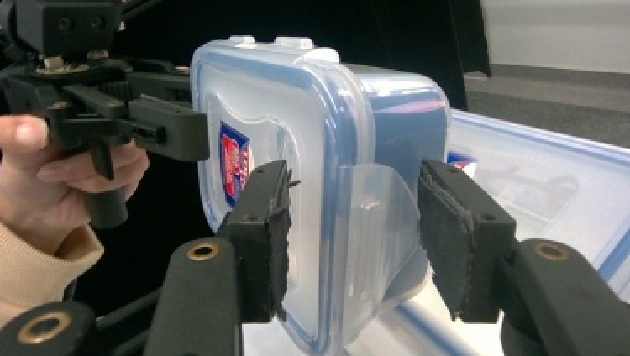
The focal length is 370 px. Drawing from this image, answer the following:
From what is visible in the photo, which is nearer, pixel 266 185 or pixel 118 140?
pixel 266 185

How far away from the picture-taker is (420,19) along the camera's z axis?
129.1 centimetres

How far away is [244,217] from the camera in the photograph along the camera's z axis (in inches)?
2.89

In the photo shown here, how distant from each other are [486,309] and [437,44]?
1410 millimetres

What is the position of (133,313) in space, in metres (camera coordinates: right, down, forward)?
(-0.030, 0.023, 0.062)

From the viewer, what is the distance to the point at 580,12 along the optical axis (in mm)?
1347

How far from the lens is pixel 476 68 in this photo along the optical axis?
1.768 m

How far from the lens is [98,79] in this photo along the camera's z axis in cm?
22.1

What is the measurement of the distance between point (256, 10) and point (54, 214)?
110.8cm

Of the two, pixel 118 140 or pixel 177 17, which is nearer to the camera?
pixel 118 140

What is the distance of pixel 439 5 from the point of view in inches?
47.83

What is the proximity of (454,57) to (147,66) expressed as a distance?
1.290 m

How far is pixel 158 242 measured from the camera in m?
1.219

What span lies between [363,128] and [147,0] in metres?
1.195

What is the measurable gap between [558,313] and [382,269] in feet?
0.202

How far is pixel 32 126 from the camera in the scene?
0.613 ft

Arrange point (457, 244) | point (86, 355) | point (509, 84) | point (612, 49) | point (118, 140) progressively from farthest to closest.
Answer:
point (509, 84) → point (612, 49) → point (118, 140) → point (457, 244) → point (86, 355)

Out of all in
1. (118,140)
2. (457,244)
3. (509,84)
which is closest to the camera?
(457,244)

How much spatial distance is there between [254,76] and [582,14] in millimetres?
1700

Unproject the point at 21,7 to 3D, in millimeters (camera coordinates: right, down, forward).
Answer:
(-156, -91, 195)

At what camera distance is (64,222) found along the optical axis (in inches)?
11.15

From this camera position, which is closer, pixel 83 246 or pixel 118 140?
pixel 118 140

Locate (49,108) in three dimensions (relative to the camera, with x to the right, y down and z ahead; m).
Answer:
(-0.124, -0.033, 0.171)
